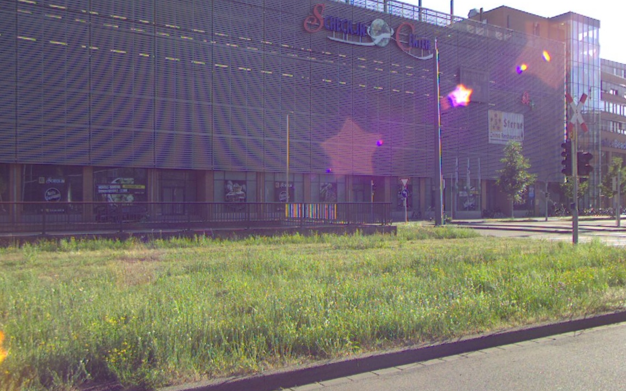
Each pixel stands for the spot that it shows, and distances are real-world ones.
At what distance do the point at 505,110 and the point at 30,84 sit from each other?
2215 inches

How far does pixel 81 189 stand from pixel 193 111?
38.1 ft

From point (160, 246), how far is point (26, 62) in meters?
31.2

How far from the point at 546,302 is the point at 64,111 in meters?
41.4

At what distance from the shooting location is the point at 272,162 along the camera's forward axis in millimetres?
52533

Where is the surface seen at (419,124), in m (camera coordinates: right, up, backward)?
(12.16, 7.96, -63.88)

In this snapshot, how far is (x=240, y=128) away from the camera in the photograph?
50.0 metres

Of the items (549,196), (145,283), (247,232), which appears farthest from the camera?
(549,196)

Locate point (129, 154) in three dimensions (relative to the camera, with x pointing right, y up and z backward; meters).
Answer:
(-15.32, 3.34, -44.04)

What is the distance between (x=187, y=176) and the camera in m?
49.8

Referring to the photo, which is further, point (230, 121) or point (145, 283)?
point (230, 121)

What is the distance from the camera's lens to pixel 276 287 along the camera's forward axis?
8.42m

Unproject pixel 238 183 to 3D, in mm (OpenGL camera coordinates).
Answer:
(-7073, 1117, -50537)

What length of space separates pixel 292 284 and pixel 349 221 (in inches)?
726

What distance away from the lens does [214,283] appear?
902 centimetres

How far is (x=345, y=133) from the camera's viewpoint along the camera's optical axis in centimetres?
5740

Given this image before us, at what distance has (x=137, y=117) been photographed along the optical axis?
147 ft

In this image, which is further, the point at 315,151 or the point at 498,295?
the point at 315,151

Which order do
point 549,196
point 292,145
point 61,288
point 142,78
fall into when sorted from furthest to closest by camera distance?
point 549,196 → point 292,145 → point 142,78 → point 61,288

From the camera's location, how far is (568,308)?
755 centimetres

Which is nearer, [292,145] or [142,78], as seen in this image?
[142,78]

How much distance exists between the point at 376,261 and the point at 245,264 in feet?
9.82

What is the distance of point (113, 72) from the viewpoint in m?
43.8
